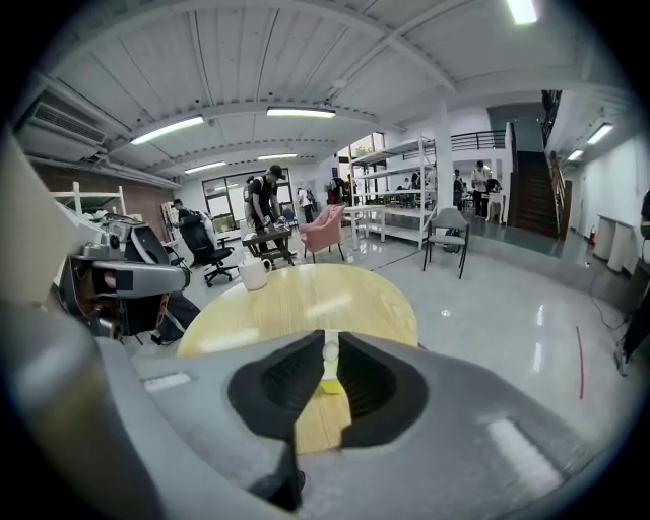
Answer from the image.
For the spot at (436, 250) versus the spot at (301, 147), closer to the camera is the spot at (436, 250).
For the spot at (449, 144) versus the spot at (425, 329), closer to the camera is the spot at (425, 329).
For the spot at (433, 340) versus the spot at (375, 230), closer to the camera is the spot at (433, 340).
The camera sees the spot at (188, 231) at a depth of 1.94 m.
